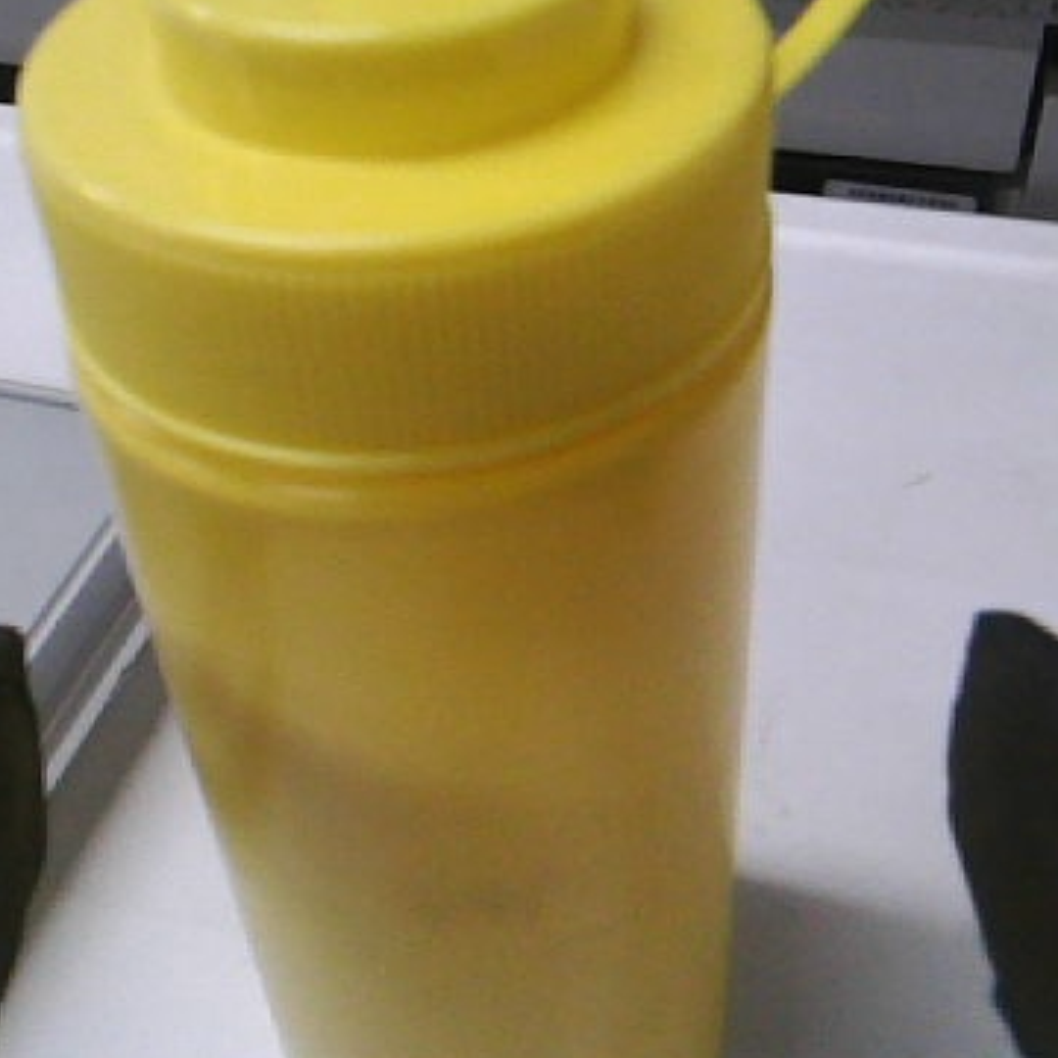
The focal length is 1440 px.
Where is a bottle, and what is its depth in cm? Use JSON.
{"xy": [401, 148], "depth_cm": 9.9}
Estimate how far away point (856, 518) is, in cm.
29.5
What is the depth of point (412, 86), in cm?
9.7
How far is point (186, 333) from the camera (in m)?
0.101
